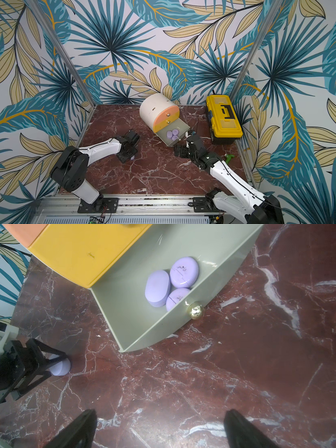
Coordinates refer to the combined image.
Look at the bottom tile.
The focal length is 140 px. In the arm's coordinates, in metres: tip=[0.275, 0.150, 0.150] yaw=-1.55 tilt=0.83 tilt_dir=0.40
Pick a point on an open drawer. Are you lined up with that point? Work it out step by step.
Open drawer: pixel (147, 332)
Going straight down, the gripper lands at: (192, 397)
Offset right in the image ≈ -0.036 m
Offset up in the image ≈ 0.077 m
Image right, in the arm's axes = (cos(yaw), sin(yaw)) = (cos(-1.55), sin(-1.55)) = (0.021, -1.000)
Image up, in the arm's axes = (-sin(yaw), cos(yaw)) = (1.000, 0.021)
Move = offset right × image right + offset up × image up = -0.036 × (0.021, -1.000) + 0.077 × (1.000, 0.021) = (0.076, 0.038) m
New position = tip + move = (0.275, 0.150) + (0.076, 0.038) = (0.351, 0.188) m
Length of the move = √(0.076² + 0.038²) = 0.085 m
Lined up (within 0.02 m)? 0.085 ≥ 0.02, so no
